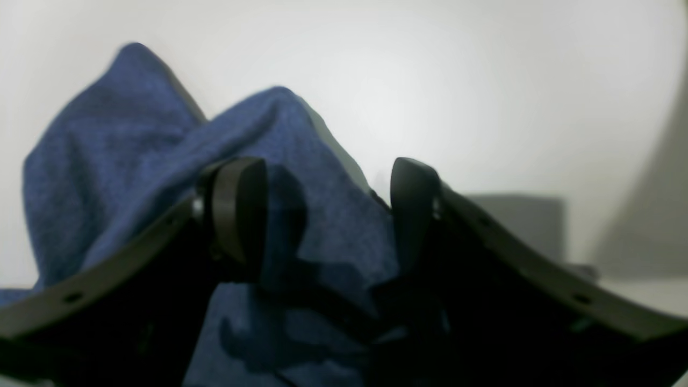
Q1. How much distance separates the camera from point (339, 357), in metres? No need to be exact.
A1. 0.13

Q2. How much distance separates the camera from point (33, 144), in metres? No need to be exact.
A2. 0.20

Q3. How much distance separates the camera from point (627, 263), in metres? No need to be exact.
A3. 0.12

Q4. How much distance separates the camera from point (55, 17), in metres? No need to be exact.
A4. 0.18

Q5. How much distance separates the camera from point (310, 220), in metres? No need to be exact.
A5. 0.13

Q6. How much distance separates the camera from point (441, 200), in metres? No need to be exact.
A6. 0.08

